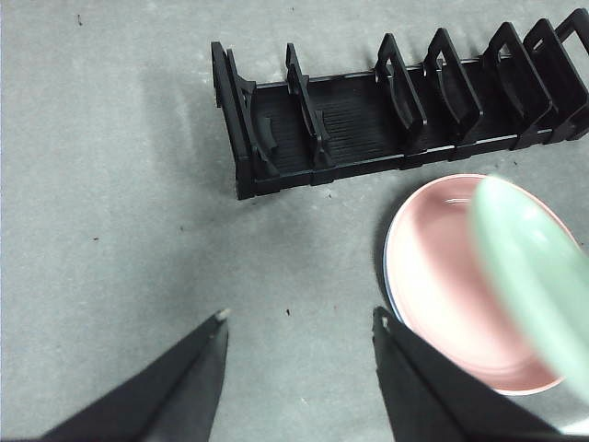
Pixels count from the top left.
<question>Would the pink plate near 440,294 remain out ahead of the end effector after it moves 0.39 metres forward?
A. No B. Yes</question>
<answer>A.</answer>
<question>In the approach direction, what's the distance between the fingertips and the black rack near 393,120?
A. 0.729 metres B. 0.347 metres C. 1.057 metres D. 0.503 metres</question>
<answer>B.</answer>
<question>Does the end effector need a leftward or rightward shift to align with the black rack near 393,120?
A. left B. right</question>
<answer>B.</answer>
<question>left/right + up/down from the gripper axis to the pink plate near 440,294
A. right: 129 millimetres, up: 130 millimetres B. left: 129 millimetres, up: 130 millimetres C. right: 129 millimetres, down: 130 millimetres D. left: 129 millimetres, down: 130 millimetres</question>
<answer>C.</answer>
